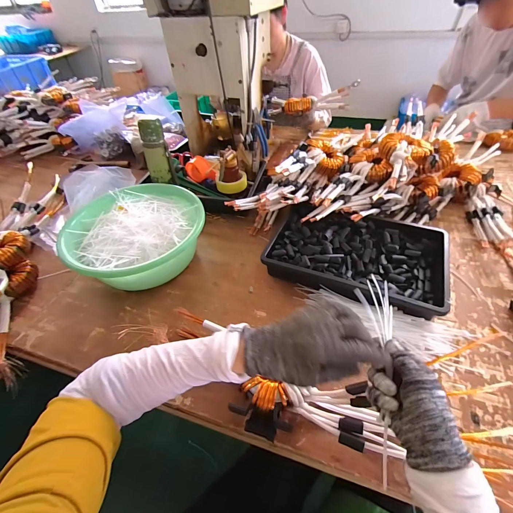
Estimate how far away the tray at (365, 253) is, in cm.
65.0
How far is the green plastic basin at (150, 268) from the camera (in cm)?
67.2
